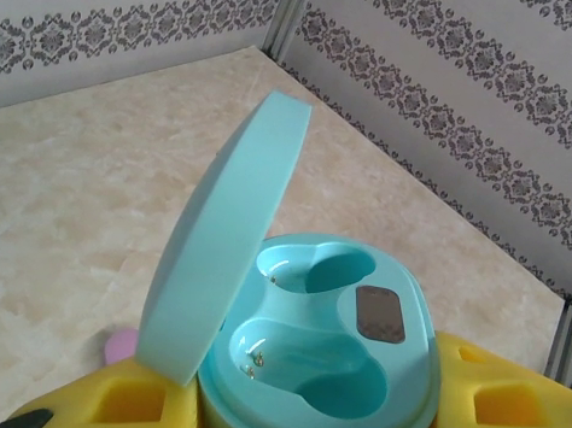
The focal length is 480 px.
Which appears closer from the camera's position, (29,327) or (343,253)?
(343,253)

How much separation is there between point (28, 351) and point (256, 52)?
64.9 centimetres

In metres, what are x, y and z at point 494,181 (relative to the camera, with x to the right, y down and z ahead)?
(0.359, -0.056, 0.794)

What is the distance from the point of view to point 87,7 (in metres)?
0.586

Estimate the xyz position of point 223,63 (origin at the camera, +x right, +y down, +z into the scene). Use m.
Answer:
(-0.107, -0.262, 0.818)

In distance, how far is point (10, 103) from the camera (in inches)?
23.72

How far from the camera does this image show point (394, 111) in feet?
2.811

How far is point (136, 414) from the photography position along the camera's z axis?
0.246 ft

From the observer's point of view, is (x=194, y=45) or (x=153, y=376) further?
(x=194, y=45)

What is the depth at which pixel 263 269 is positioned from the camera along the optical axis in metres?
0.098

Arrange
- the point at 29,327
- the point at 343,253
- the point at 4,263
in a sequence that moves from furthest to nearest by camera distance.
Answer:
the point at 4,263, the point at 29,327, the point at 343,253

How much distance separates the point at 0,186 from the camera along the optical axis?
0.510m

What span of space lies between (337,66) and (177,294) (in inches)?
34.70

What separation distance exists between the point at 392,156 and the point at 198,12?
430 millimetres

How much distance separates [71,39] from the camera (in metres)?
0.602

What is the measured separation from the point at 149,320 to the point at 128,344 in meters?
0.394

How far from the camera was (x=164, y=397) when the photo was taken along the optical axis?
0.234 feet

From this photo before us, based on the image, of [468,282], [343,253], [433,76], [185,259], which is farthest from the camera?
[433,76]

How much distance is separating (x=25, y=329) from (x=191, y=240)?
1.412 ft

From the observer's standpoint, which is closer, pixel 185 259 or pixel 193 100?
pixel 185 259

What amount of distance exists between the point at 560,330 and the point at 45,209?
71.2 cm

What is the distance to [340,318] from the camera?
8.4 centimetres

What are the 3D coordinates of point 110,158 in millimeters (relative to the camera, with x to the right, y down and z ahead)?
(-213, -68, 587)
